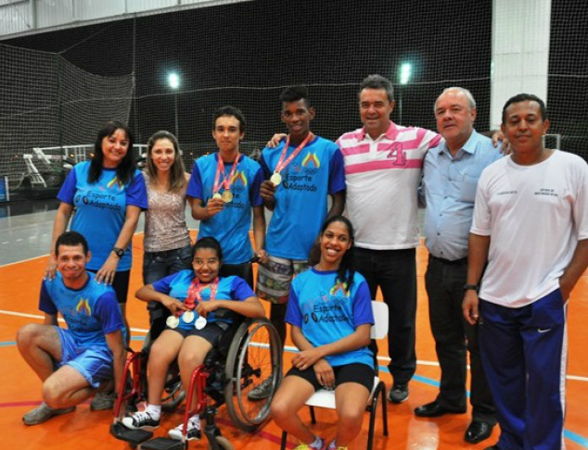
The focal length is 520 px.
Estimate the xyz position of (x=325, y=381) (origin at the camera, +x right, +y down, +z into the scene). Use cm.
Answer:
(14, 69, 231)

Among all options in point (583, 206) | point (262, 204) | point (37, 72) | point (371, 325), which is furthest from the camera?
point (37, 72)

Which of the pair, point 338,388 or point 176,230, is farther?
point 176,230

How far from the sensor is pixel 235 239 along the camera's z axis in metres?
2.89

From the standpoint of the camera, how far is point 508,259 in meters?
2.14

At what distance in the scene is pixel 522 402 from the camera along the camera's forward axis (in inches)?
88.6

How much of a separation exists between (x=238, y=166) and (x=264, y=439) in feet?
4.71

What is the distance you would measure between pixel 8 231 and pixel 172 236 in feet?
24.2

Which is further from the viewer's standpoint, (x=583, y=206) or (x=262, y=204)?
(x=262, y=204)

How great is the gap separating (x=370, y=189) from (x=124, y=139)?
1.40 metres

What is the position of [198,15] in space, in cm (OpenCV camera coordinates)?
(-253, -560, 1399)

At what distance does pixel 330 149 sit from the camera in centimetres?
278

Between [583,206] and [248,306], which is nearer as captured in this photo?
[583,206]

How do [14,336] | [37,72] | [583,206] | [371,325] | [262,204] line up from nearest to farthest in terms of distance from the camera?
[583,206] < [371,325] < [262,204] < [14,336] < [37,72]

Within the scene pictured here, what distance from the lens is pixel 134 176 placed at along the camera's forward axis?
9.88 feet

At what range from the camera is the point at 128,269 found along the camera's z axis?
3046 millimetres

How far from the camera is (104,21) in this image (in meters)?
13.3

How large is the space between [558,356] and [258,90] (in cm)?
1333

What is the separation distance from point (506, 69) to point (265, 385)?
762 cm

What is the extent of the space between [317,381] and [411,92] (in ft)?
41.0

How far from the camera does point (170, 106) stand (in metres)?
16.1

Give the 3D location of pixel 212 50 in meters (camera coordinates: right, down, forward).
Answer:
(-2.27, -4.89, 14.69)

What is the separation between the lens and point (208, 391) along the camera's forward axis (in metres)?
2.44
